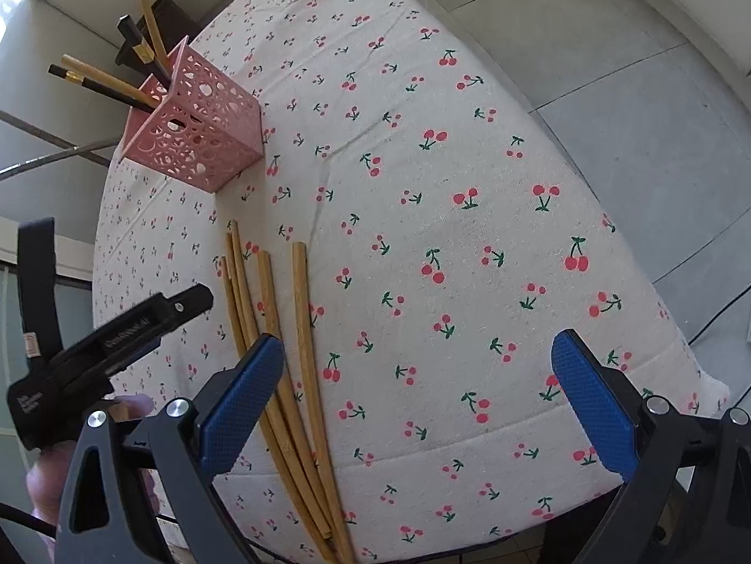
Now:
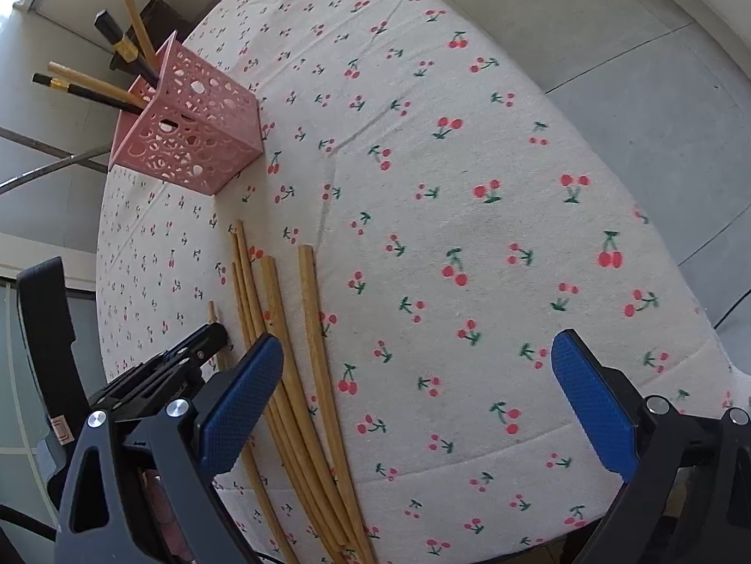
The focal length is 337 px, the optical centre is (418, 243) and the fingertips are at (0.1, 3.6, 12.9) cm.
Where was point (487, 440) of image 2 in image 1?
[458, 428]
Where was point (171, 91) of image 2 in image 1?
[181, 93]
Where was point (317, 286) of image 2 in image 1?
[308, 280]
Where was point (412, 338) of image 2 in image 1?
[392, 330]
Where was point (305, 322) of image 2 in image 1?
[295, 313]
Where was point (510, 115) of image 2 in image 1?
[490, 130]
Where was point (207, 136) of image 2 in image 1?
[212, 137]
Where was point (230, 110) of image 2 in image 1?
[234, 114]
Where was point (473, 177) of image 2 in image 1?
[453, 185]
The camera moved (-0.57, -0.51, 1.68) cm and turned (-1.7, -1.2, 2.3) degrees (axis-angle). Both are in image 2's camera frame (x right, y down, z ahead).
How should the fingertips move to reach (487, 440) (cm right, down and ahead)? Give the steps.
Same point in image 1: (458, 428)
Lens distortion: too large to triangulate
Depth ≈ 14.2 cm
Right of the camera ≈ 3.4 cm
Down from the camera ≈ 9.6 cm
From the fingertips = (right, down, depth) − fingertips = (3.4, 9.6, 14.2) − (0.1, 3.6, 12.9) = (3.3, 6.0, 1.3) cm
Would closing now pinch that exact spot? no
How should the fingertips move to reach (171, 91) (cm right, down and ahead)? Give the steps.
Same point in image 1: (181, 93)
Lens distortion: too large to triangulate
Depth ≈ 14.3 cm
Right of the camera ≈ -14.6 cm
Down from the camera ≈ -8.9 cm
From the fingertips = (right, down, depth) − fingertips = (-14.6, -8.9, 14.3) − (0.1, 3.6, 12.9) = (-14.7, -12.5, 1.4) cm
Would closing now pinch that exact spot? no
